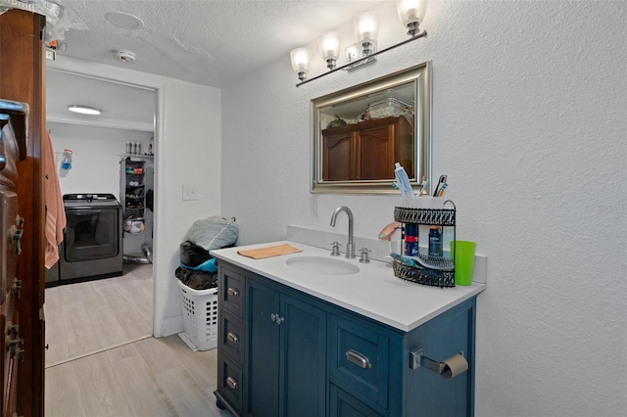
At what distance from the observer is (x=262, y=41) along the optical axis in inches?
75.2

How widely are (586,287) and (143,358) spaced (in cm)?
250

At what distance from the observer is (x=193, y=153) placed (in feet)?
8.70

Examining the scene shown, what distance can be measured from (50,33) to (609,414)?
261 cm

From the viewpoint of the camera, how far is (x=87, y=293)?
3537mm

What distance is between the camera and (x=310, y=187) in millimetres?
1944

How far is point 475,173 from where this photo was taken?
1229 mm

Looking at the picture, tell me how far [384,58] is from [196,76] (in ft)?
5.24

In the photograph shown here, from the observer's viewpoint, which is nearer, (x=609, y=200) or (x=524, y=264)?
(x=609, y=200)

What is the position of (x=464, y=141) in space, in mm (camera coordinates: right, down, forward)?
(595, -264, 1259)

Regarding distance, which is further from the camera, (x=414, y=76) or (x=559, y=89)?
(x=414, y=76)

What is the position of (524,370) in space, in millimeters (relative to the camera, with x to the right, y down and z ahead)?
(729, 560, 1105)

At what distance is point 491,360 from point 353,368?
22.0 inches

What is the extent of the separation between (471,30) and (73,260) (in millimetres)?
4570

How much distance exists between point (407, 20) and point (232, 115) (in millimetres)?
1706

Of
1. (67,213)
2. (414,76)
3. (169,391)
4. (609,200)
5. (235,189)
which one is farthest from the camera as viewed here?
(67,213)

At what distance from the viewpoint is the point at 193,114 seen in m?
2.65

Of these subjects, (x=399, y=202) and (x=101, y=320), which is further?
(x=101, y=320)

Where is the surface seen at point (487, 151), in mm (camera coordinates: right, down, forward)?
(648, -214, 1194)

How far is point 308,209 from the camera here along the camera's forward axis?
1.98 m

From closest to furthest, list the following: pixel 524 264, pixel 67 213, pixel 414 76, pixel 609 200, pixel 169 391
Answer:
pixel 609 200 < pixel 524 264 < pixel 414 76 < pixel 169 391 < pixel 67 213

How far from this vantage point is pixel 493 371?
1179 mm

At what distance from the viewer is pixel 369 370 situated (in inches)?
37.9
